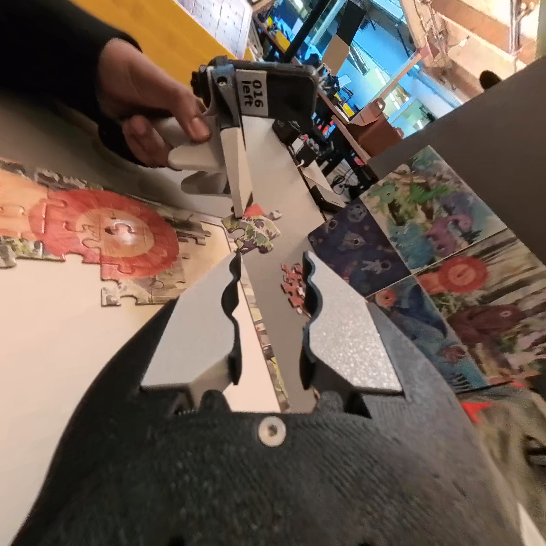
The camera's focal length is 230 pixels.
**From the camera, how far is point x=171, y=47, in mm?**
approximately 337 millimeters

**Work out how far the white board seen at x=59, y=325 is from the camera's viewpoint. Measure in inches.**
approximately 5.4 inches

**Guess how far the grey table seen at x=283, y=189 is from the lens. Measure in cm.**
approximately 47.7 centimeters

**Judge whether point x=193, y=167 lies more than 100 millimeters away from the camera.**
yes

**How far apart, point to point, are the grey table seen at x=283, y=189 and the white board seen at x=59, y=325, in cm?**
approximately 42.5 centimeters

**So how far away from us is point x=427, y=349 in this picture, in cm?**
approximately 30.5 centimeters

